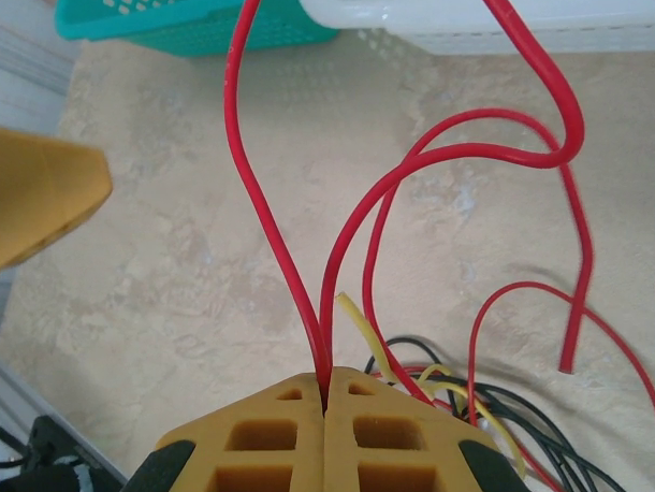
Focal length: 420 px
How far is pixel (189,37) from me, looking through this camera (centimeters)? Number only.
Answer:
33.7
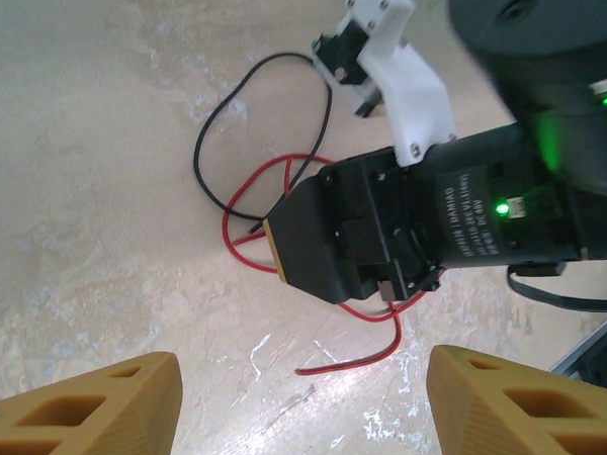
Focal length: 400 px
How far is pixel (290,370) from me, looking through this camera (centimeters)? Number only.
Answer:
26.3
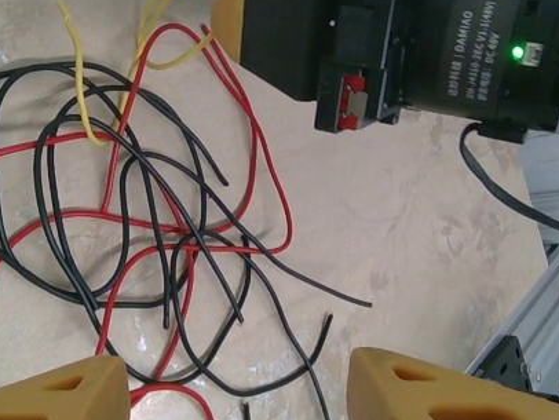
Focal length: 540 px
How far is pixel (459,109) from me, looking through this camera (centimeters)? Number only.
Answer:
19.8
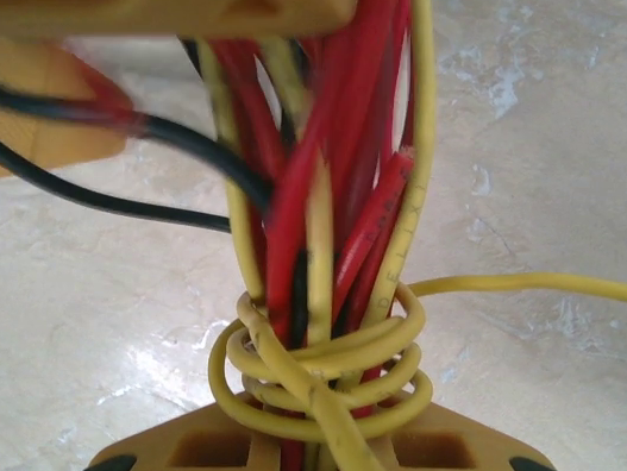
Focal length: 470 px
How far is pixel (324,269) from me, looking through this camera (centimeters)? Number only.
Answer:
7.1
